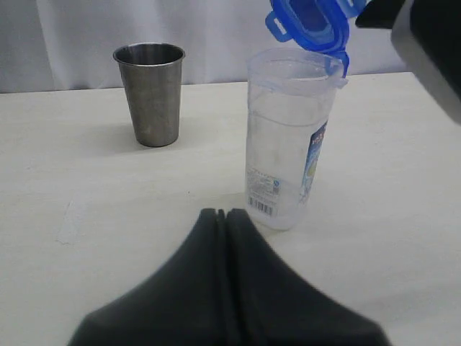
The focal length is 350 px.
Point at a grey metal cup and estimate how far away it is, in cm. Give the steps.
Position in the image: (159, 99)
Edges: (149, 43), (149, 145)
Span in pixels = 145 - 43 = 102 px
Real span ≈ 14.0 cm
Depth = focal length · real span / span in pixels = 350 · 14.0 / 102 = 48.0 cm
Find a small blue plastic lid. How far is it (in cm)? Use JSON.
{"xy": [315, 23], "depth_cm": 25.7}
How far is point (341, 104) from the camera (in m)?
0.626
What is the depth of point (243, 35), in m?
0.653
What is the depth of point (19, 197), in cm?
40.1
